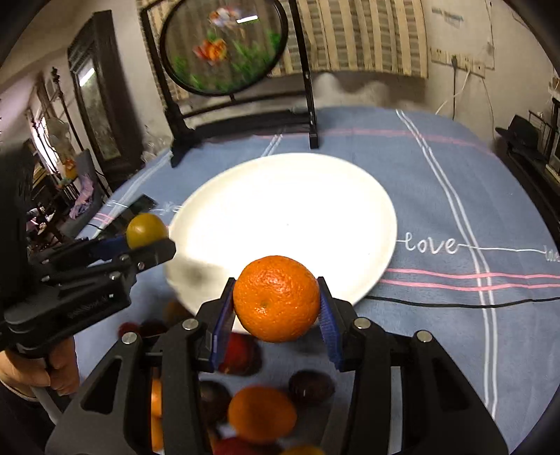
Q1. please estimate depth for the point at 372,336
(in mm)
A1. around 65 mm

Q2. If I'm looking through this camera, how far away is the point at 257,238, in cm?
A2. around 24 cm

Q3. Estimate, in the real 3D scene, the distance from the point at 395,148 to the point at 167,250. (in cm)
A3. around 38 cm

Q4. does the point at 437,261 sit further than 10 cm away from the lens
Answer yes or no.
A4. yes

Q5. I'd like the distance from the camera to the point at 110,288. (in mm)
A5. around 78 mm

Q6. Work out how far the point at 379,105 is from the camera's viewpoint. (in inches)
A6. around 33 in

